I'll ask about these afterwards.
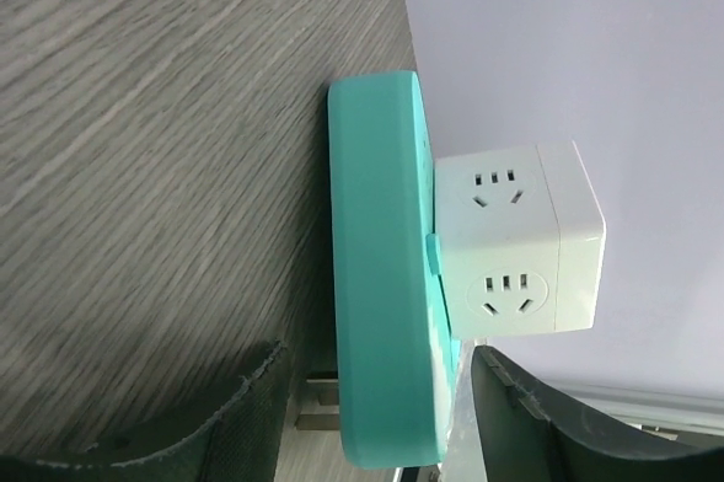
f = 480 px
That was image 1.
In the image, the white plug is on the right.
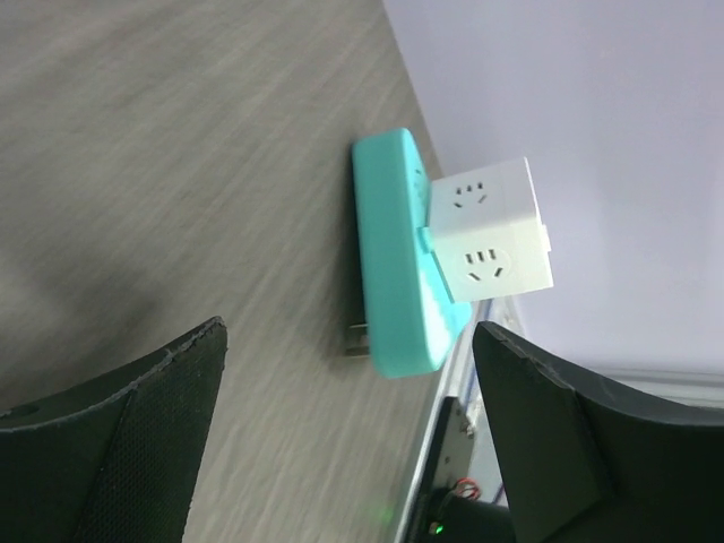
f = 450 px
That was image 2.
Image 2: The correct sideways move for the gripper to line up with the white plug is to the right.
